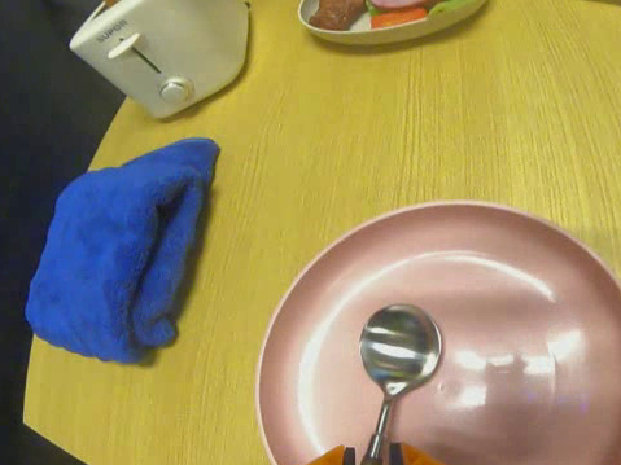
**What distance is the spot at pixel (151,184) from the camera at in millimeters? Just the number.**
286

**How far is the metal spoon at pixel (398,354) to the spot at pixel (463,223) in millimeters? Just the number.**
87

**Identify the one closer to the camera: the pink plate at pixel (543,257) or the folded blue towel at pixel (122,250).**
pink plate

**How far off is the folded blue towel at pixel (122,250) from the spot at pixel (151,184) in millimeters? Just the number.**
56

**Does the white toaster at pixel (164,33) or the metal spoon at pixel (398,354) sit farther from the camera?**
white toaster

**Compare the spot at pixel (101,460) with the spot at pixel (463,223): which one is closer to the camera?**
spot at pixel (463,223)

